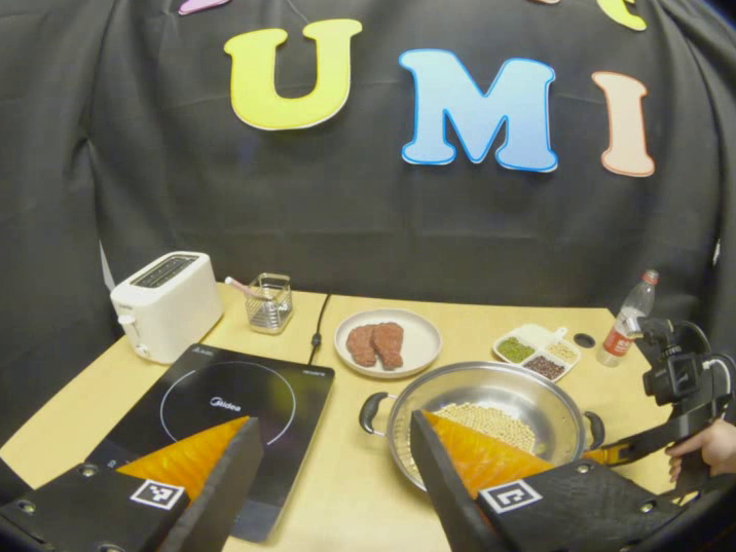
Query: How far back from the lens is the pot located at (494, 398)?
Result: 0.490 m or so.
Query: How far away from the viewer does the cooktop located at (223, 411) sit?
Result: 0.403 m or so.
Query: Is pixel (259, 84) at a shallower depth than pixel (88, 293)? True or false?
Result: true
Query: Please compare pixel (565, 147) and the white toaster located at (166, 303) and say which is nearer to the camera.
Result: Looks like the white toaster located at (166, 303).
